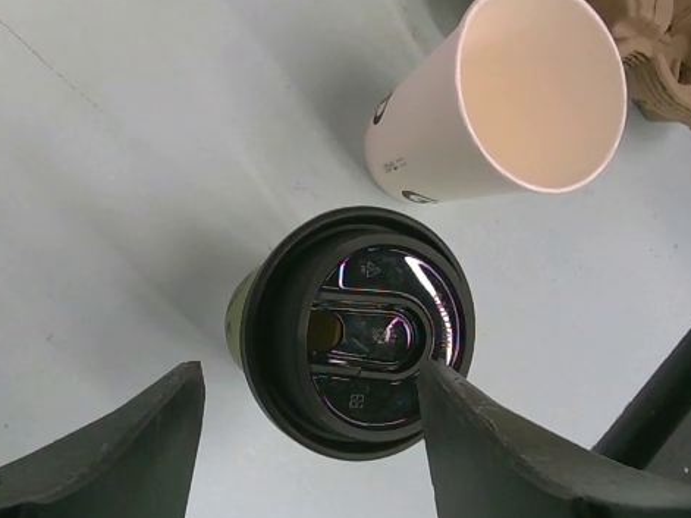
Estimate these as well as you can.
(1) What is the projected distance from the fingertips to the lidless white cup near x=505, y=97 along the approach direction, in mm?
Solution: Roughly 180 mm.
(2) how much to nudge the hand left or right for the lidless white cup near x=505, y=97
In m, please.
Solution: Looks like 0.096 m right.
